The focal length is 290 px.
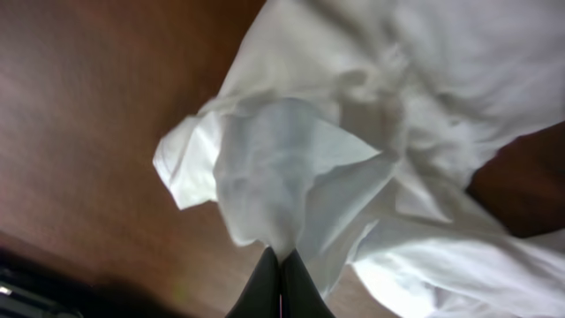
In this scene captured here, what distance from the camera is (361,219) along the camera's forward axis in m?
0.255

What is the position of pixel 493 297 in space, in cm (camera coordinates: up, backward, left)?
(-14.3, -29.6, -21.9)

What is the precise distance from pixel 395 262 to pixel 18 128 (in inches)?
13.25

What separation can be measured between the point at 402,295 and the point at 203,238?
210 mm

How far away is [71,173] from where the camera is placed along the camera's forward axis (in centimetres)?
23.0

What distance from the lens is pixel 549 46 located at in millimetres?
237

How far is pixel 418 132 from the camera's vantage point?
0.253 meters

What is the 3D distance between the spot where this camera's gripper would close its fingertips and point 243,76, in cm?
15.9

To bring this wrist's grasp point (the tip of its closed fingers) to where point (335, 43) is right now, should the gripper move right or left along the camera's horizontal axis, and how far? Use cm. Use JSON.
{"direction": "right", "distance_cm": 4.0}

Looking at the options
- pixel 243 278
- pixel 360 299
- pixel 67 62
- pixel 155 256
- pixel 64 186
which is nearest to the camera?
pixel 67 62

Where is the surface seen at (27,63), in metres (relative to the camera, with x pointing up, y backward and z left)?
(0.068, -0.200, 0.180)

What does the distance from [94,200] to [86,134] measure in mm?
58

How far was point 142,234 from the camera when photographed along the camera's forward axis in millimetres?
257

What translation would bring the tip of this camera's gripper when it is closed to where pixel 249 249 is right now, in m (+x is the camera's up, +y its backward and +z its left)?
(-0.053, -0.181, 0.032)

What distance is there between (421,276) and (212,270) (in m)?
0.207

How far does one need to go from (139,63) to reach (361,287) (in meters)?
0.300

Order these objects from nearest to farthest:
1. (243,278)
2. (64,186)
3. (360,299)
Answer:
(64,186) < (243,278) < (360,299)

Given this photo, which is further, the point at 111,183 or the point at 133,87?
the point at 111,183

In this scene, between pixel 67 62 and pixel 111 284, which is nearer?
pixel 67 62

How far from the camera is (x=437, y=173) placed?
272 millimetres

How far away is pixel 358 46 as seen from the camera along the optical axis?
0.220 meters

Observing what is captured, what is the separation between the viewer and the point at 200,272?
27.8cm

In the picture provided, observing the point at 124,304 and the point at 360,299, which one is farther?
the point at 360,299

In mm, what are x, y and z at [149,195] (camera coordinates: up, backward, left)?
(-31, -245, 115)

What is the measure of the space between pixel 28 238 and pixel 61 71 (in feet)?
0.493

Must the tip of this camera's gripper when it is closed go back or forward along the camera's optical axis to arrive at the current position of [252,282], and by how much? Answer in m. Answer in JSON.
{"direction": "back", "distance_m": 0.025}

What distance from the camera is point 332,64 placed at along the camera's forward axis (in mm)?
223
